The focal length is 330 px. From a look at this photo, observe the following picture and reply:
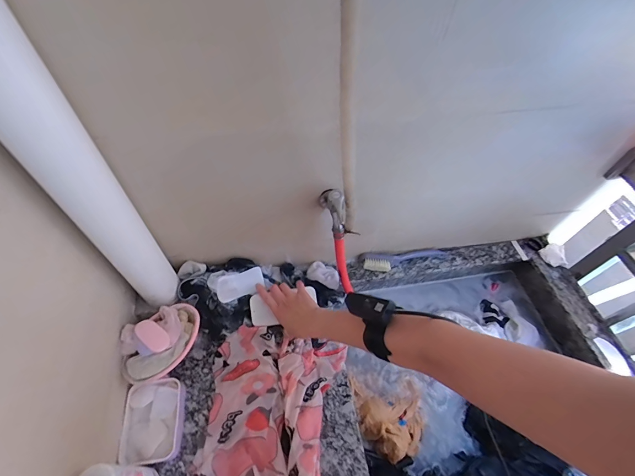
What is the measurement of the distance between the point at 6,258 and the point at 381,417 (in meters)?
0.68

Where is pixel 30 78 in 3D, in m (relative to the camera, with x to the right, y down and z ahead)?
(-0.275, -0.152, 0.312)

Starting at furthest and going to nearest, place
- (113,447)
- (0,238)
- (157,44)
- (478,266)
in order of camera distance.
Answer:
(478,266) > (157,44) > (113,447) > (0,238)

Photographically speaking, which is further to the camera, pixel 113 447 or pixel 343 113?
pixel 113 447

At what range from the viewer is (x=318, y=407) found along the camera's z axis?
0.60 m

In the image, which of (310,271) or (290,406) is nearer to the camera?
(290,406)

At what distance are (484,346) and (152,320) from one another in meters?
0.54

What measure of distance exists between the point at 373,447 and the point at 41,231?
2.291 feet

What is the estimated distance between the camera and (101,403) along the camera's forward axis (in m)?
0.51

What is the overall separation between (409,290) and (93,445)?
72.2cm

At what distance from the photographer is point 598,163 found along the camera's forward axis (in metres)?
0.68

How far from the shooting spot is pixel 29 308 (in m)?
0.39

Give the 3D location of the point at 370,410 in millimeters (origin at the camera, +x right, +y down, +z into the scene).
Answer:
(114, 369, 700)

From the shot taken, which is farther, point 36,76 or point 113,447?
point 113,447

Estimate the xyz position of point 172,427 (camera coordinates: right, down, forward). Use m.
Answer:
(-0.251, 0.327, 0.563)

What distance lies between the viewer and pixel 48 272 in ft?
1.39

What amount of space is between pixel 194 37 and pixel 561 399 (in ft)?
2.68

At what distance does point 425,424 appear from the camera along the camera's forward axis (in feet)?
2.37

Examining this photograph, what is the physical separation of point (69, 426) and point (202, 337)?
10.34 inches

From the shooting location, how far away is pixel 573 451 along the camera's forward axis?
0.807 ft

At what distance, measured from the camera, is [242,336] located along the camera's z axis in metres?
0.66

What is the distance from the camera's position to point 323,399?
24.48 inches

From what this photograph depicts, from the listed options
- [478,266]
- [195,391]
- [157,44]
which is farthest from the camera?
[478,266]
